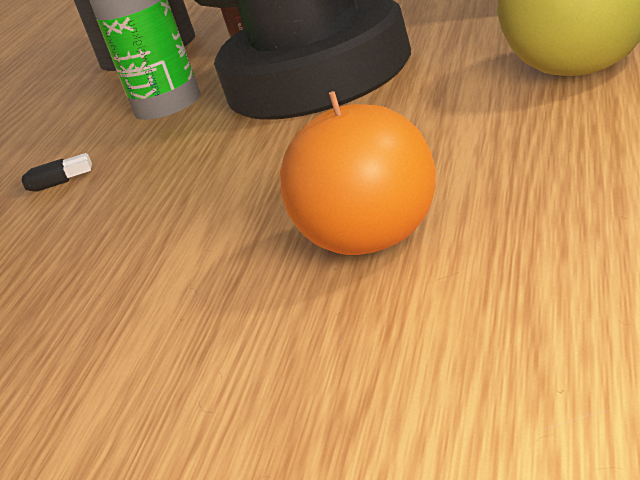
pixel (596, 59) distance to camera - 55 centimeters
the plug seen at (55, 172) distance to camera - 66 centimeters
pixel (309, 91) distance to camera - 63 centimeters
